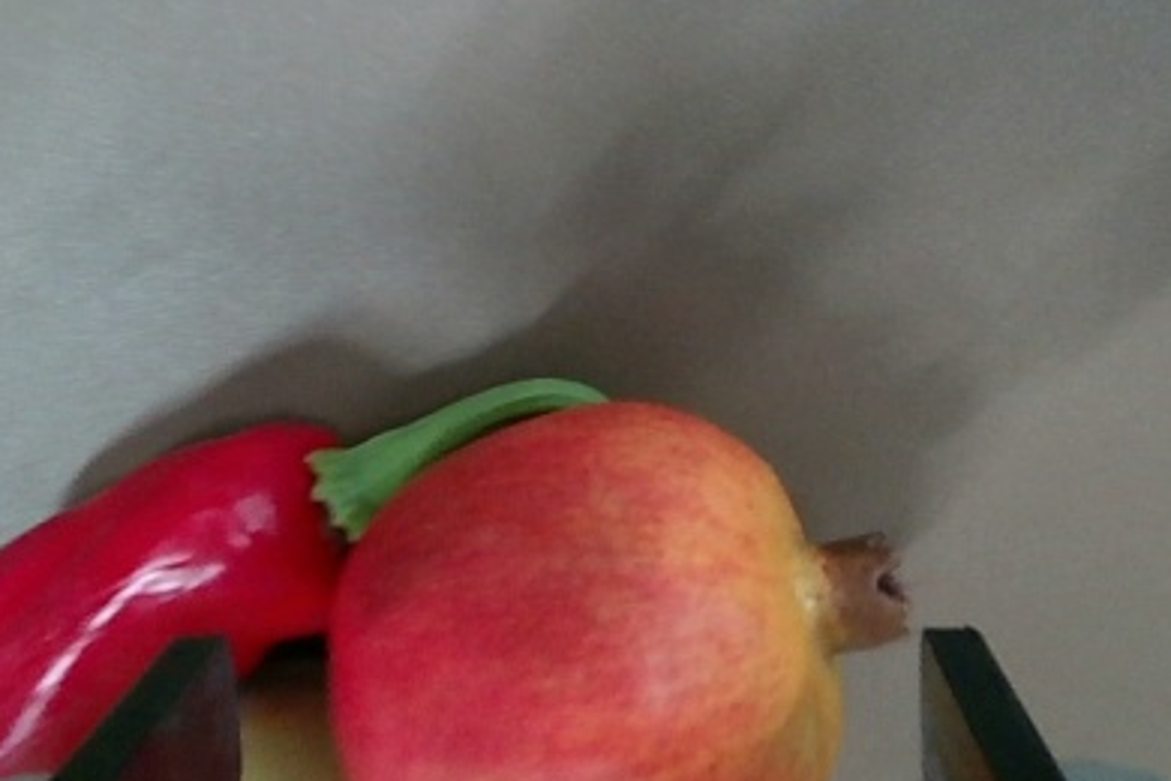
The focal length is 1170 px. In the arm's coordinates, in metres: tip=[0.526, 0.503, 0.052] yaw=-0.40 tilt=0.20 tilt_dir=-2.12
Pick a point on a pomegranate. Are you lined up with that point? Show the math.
Pomegranate: at (587, 659)
Spot straight below the gripper: (579, 650)
Offset right in the picture ≈ 0.002 m
Offset up in the picture ≈ 0.008 m
Picture right, in the arm's axes = (cos(yaw), sin(yaw)) = (cos(-0.40), sin(-0.40)) = (0.921, -0.389)
Picture up, in the arm's axes = (-sin(yaw), cos(yaw)) = (0.389, 0.921)
Move = offset right × picture right + offset up × picture up = 0.002 × (0.921, -0.389) + 0.008 × (0.389, 0.921) = (0.005, 0.007) m
New position = tip + move = (0.526, 0.503) + (0.005, 0.007) = (0.531, 0.510) m
Length of the move = √(0.005² + 0.007²) = 0.009 m
Lined up (within 0.02 m)? 0.009 < 0.02, so yes
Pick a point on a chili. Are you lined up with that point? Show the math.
Chili: at (82, 629)
Spot straight below the gripper: (579, 650)
Offset right in the picture ≈ -0.079 m
Offset up in the picture ≈ -0.006 m
Picture right, in the arm's axes = (cos(yaw), sin(yaw)) = (cos(-0.40), sin(-0.40)) = (0.921, -0.389)
Picture up, in the arm's axes = (-sin(yaw), cos(yaw)) = (0.389, 0.921)
Move = offset right × picture right + offset up × picture up = -0.079 × (0.921, -0.389) + (-0.006) × (0.389, 0.921) = (-0.075, 0.025) m
New position = tip + move = (0.526, 0.503) + (-0.075, 0.025) = (0.451, 0.528) m
Length of the move = √((-0.075)² + 0.025²) = 0.079 m
Lined up (within 0.02 m)? 0.079 ≥ 0.02, so no
